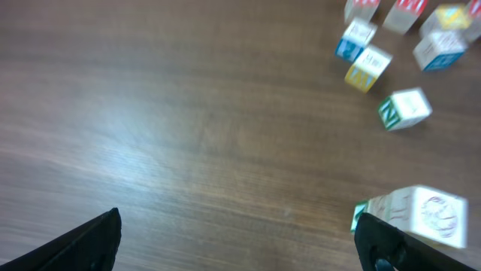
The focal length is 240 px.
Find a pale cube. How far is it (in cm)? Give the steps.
Pixel: (441, 47)
Endpoints: (427, 35), (450, 65)
Size in pixels = √((450 - 427)² + (65 - 35)²) = 38 px
True size ≈ 4.5 cm
Distance = focal length · true size / size in pixels = 240 · 4.5 / 38 = 28.4 cm
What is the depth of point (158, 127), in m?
0.277
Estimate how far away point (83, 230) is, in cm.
7.4
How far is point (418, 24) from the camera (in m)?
0.322
